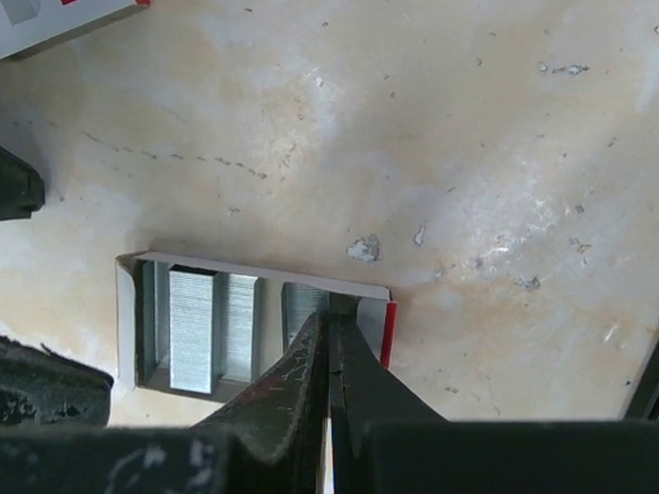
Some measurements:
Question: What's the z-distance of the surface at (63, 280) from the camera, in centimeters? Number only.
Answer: 16.0

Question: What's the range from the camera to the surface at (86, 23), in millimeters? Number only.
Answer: 125

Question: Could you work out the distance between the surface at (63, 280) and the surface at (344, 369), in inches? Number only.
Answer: 3.9

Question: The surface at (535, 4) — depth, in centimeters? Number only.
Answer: 12.2

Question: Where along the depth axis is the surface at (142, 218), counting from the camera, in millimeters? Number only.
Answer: 151

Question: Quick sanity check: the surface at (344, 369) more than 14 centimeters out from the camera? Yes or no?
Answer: no

